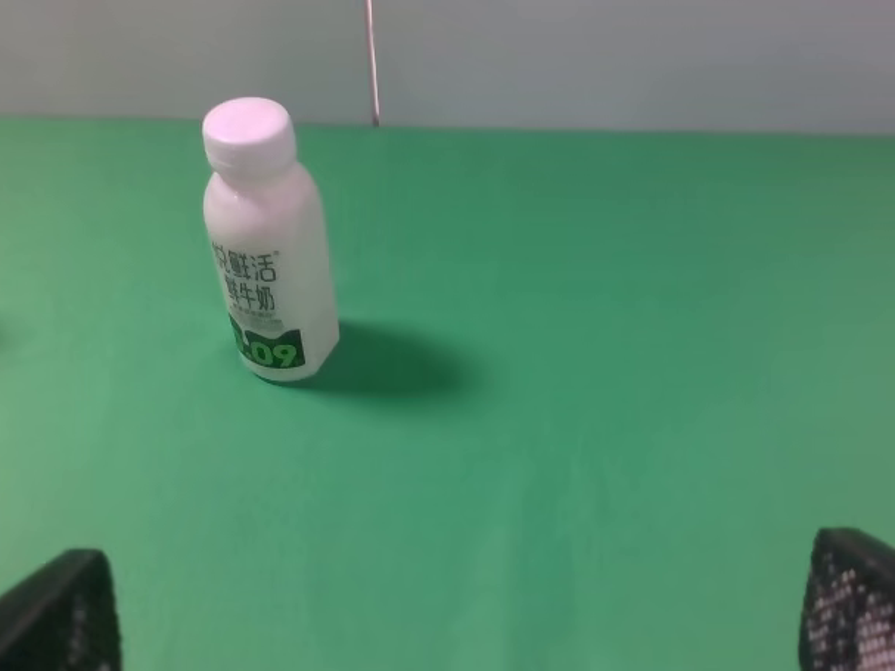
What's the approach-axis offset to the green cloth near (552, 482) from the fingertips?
About 29.1 cm
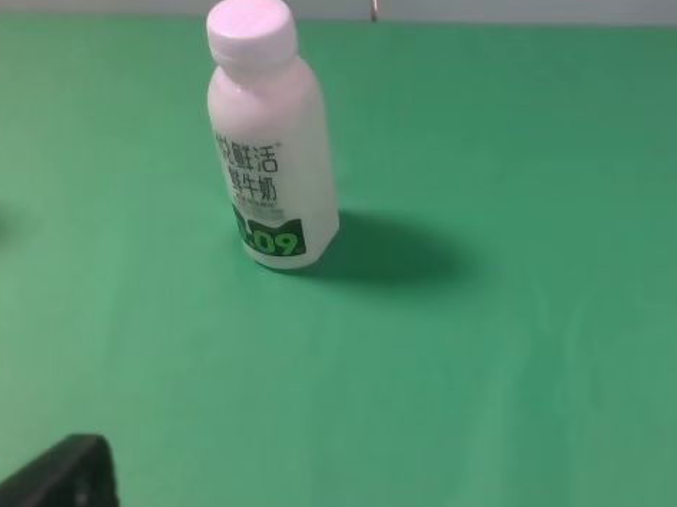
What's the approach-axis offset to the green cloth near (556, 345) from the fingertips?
About 30.4 cm
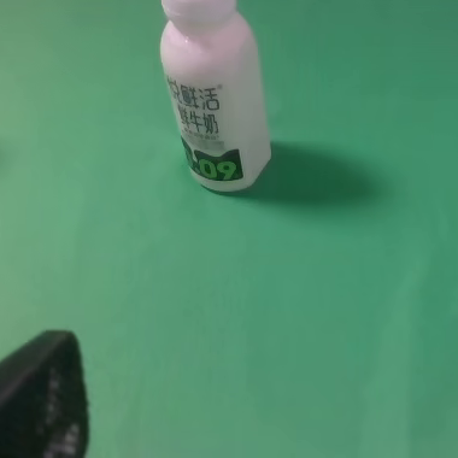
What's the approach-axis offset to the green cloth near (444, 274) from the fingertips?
About 29.1 cm
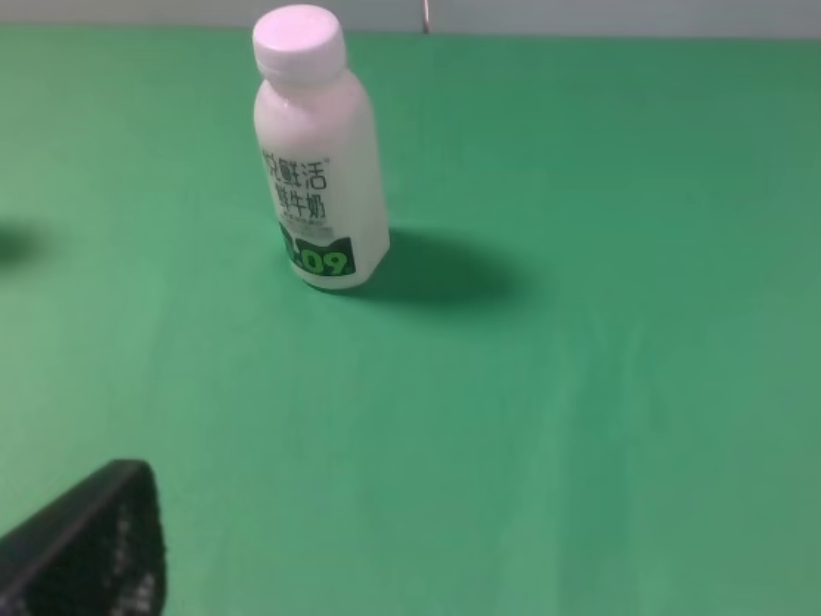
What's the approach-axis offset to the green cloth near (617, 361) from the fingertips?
About 30.8 cm
